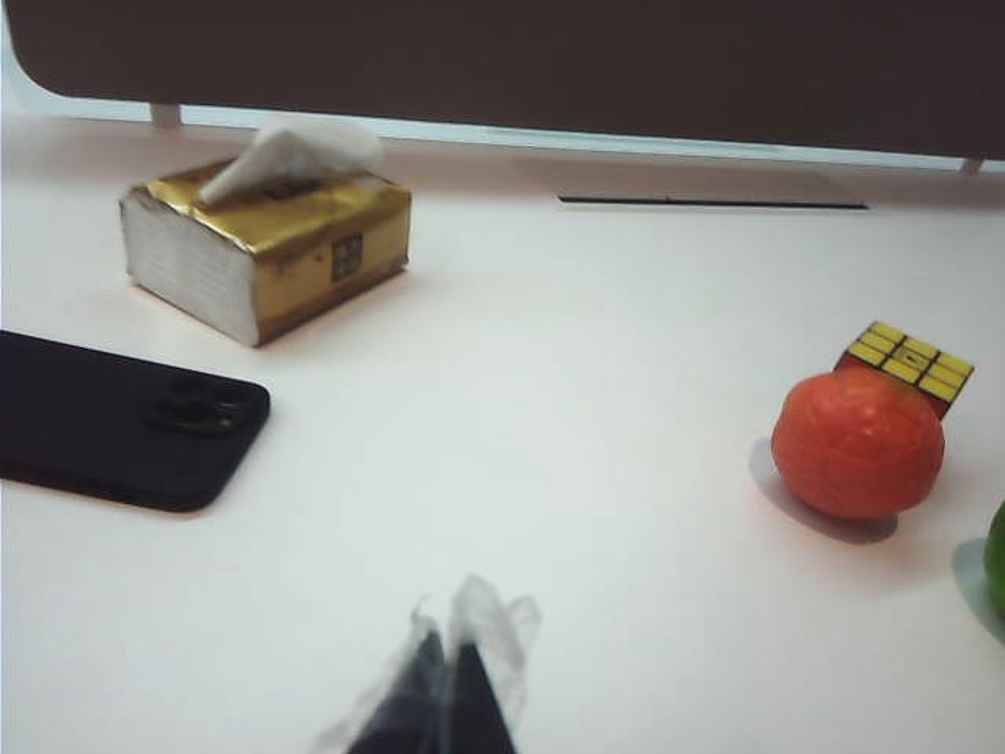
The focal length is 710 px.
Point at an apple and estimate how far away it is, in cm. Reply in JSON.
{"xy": [856, 439], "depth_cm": 31.8}
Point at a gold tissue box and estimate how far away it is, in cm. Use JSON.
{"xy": [253, 263], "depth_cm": 35.6}
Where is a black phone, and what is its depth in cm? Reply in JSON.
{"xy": [96, 423], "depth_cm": 30.4}
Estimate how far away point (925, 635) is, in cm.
30.5
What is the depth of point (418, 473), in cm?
32.9
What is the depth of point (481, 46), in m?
0.647
